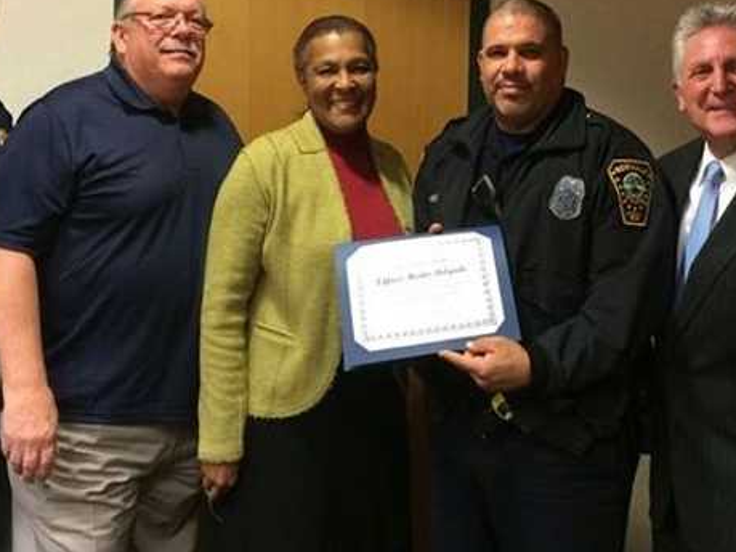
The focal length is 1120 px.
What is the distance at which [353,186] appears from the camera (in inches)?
79.3

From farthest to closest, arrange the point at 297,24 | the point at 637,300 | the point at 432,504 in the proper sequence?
1. the point at 297,24
2. the point at 432,504
3. the point at 637,300

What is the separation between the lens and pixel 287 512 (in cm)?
203

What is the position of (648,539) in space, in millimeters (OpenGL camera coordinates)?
(750, -705, -3057)

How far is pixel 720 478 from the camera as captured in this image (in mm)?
1786

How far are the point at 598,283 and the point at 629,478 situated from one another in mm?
350

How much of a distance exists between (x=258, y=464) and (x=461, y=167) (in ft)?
2.10

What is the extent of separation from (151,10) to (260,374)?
67cm

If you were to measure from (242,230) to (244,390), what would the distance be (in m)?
0.29

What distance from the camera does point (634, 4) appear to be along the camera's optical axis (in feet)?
9.56

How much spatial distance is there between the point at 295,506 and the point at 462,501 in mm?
299

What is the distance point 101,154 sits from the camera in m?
1.94

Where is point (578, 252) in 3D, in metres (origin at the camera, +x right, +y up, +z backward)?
(0.35, 0.04, -1.86)

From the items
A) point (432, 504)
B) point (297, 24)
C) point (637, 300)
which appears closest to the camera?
point (637, 300)

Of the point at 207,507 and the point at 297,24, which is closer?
the point at 207,507

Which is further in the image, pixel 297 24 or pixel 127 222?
pixel 297 24

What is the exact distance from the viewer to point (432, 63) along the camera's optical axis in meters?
2.75

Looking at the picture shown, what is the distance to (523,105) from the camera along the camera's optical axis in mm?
1883

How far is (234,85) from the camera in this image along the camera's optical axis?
261cm

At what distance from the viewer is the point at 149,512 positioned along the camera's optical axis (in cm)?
219

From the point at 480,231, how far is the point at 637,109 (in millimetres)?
1280

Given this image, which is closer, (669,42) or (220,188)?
(220,188)

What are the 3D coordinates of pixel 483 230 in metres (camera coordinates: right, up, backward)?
(0.19, 0.08, -1.85)
